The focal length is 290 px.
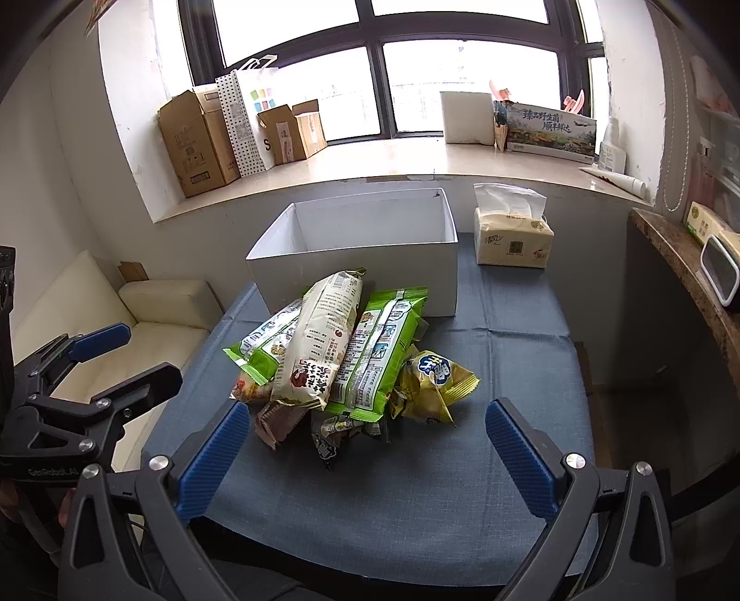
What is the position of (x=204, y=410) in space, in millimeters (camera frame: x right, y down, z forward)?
(-223, 126, 338)

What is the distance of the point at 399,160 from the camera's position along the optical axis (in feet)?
2.023

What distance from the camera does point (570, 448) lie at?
0.733 feet

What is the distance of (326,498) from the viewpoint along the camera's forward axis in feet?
0.795

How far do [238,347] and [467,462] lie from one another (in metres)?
0.280

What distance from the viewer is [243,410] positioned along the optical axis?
103mm

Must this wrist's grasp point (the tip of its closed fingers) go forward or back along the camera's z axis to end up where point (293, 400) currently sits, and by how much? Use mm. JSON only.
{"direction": "forward", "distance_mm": 113}

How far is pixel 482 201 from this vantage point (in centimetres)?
43.2

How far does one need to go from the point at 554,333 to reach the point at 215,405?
1.582 ft

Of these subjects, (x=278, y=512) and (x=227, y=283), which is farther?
(x=227, y=283)

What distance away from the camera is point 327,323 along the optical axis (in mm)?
280

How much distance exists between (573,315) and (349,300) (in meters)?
0.660

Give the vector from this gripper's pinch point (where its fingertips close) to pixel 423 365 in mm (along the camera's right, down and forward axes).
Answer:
(55, 6, 135)

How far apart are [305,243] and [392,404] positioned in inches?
16.36

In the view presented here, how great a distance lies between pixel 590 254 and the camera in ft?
1.620

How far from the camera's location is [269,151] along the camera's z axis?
811 millimetres

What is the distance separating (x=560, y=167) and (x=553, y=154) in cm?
13.2

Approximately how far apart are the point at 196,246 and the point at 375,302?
2.456 feet

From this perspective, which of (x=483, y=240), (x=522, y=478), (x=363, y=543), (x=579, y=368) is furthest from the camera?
(x=483, y=240)

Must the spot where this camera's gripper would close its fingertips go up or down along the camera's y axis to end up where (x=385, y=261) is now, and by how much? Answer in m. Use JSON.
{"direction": "up", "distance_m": 0.108}

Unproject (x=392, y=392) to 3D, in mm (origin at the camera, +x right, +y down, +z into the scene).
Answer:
(26, 68, 261)

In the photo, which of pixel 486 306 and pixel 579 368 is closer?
pixel 579 368

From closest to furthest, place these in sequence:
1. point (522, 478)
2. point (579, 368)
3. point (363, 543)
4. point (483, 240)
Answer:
1. point (522, 478)
2. point (363, 543)
3. point (579, 368)
4. point (483, 240)

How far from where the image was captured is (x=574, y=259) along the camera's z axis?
1.697 ft

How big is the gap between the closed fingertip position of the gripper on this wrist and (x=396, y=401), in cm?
14.3

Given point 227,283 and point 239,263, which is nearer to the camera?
point 239,263

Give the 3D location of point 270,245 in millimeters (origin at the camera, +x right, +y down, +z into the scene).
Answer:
(-154, -123, 437)
